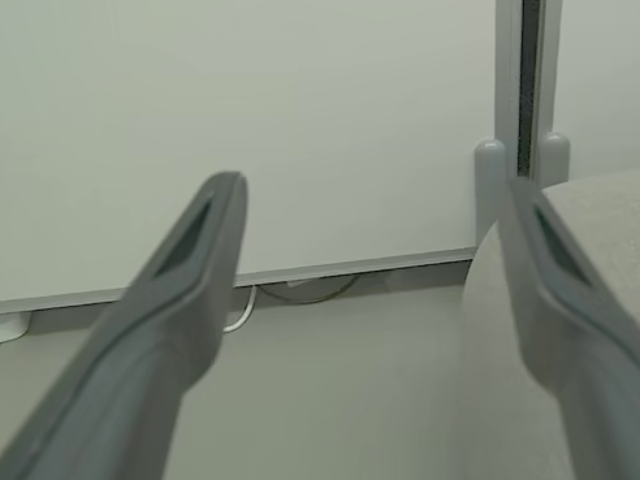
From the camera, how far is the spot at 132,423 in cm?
Roughly 7 cm from the viewpoint.
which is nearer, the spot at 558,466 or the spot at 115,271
The spot at 558,466 is in front.
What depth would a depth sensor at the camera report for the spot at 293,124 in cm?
The spot at 293,124 sits about 76 cm away.
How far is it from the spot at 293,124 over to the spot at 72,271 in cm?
Just about 37 cm.
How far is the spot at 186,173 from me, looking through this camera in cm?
I'd say 80 cm.
